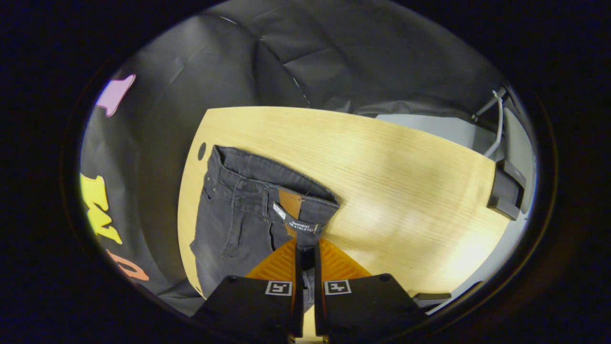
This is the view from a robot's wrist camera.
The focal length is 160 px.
Is the point at (185, 203) less than 8 inches out from the lens? True or false?
Answer: false
Estimate the extra distance from the camera to the point at (354, 66) compared with the point at (402, 139).
Answer: 14.1 inches
How far off is the point at (409, 123) from whoever took this picture?
Answer: 26.5 inches
Relative to the point at (391, 155), how far back does the point at (209, 239) sit?
Answer: 4.6 inches
Estimate depth: the point at (426, 180).
Answer: 4.1 inches
I need the actual distance from the point at (209, 239) to the point at (426, 180), not the on-screen one.
Answer: 14.1 inches
